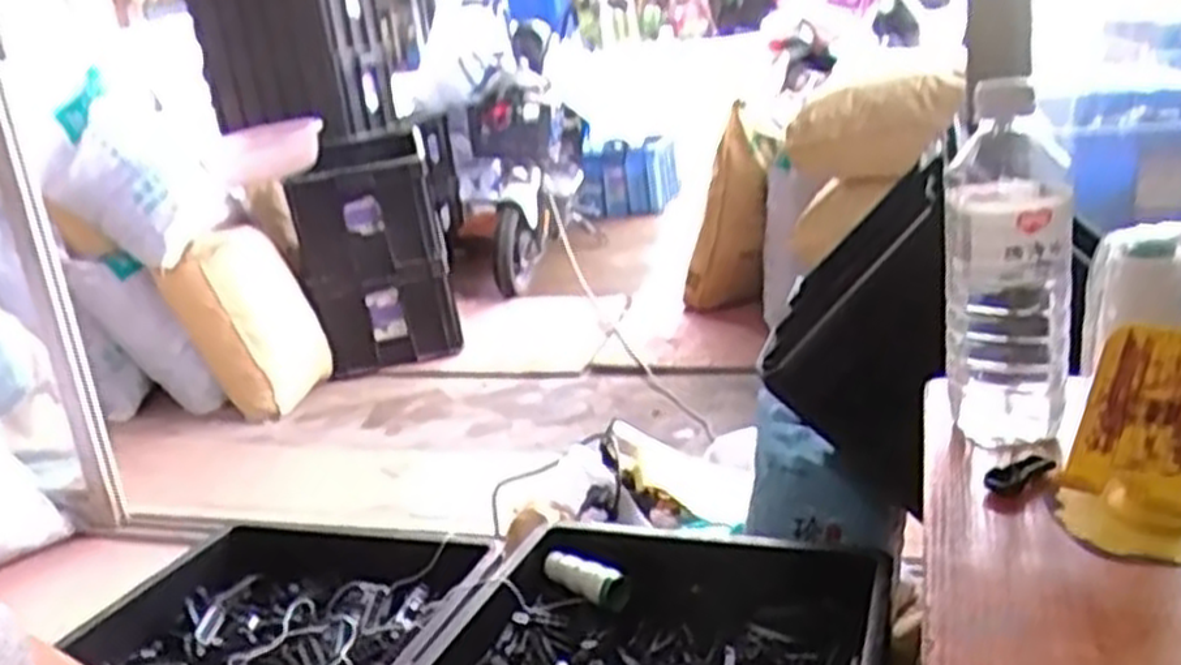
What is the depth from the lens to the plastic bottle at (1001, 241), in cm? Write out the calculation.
Edge pixels: (1008, 77), (1008, 448)
Real size across the view: about 22.0 cm
Size in pixels = 448 - 77 = 371 px
Focal length: about 980 px
Depth = focal length * real size / size in pixels = 980 * 22.0 / 371 = 58.1 cm
